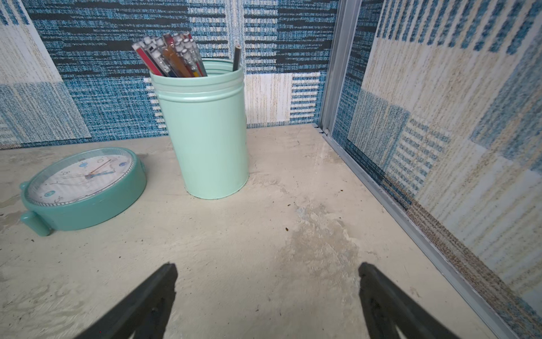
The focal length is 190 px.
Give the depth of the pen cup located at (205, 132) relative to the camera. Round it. around 9 inches
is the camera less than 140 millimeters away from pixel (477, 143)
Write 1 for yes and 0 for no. 0
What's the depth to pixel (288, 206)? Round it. around 11 inches
